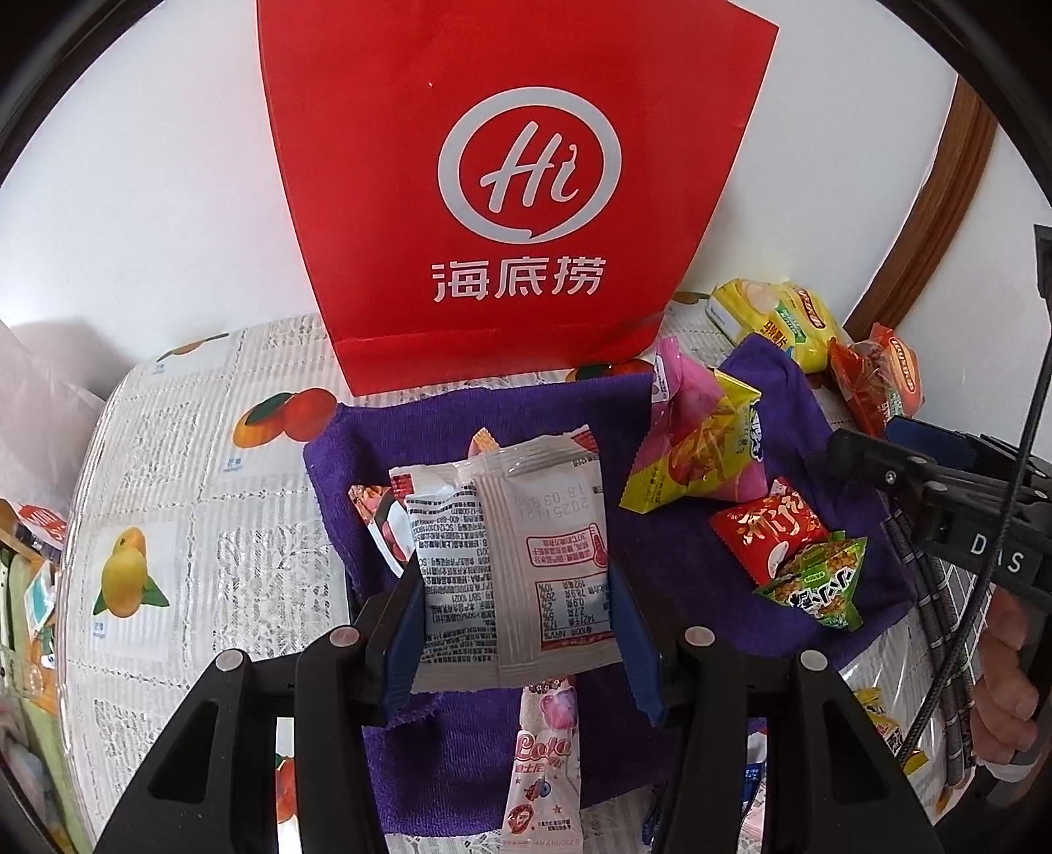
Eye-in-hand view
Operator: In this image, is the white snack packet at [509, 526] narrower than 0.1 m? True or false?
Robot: true
